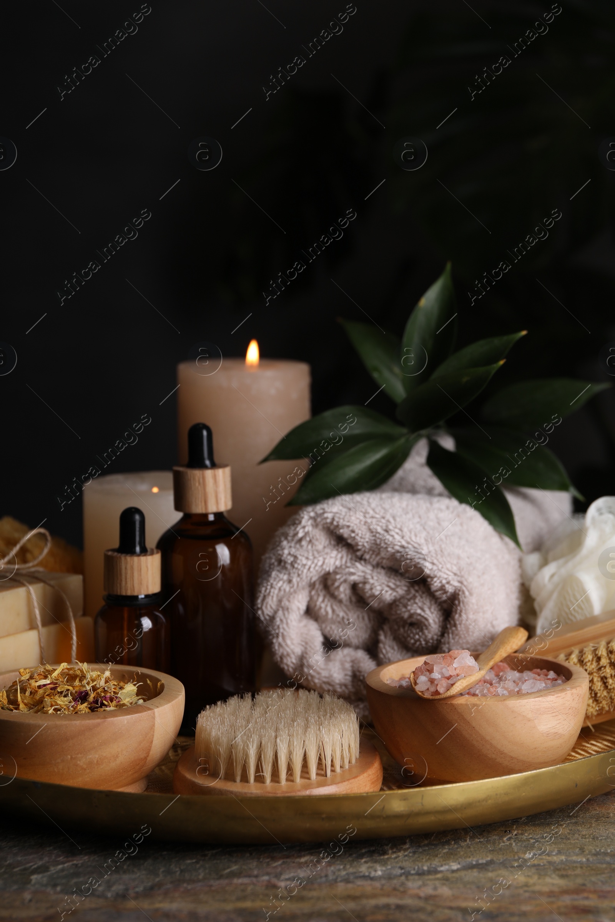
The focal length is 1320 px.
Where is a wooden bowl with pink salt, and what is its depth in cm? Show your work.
Pixel: (479, 721)
Endpoints: (375, 727), (584, 713)
Apparent size = √((584 - 375)² + (727 - 713)²) = 209 px
Real size ≈ 8.7 cm
Depth = focal length × real size / apparent size = 1320 × 8.7 / 209 = 54.9 cm
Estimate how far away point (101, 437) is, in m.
0.885
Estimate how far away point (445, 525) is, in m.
0.642
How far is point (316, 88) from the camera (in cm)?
85.8
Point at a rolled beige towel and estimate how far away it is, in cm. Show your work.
Pixel: (392, 579)
Endpoints: (265, 623), (569, 507)
Apparent size = √((569 - 265)² + (623 - 507)²) = 325 px
Real size ≈ 15.7 cm
Depth = focal length × real size / apparent size = 1320 × 15.7 / 325 = 63.8 cm
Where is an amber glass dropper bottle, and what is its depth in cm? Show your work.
Pixel: (207, 586)
Endpoints: (191, 732), (199, 422)
Apparent size = √((199 - 191)² + (732 - 422)²) = 310 px
Real size ≈ 15.0 cm
Depth = focal length × real size / apparent size = 1320 × 15.0 / 310 = 63.9 cm
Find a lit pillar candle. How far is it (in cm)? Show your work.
Pixel: (247, 430)
Endpoints: (232, 360), (256, 564)
Apparent size = √((256 - 232)² + (564 - 360)²) = 205 px
Real size ≈ 11.3 cm
Depth = focal length × real size / apparent size = 1320 × 11.3 / 205 = 72.8 cm
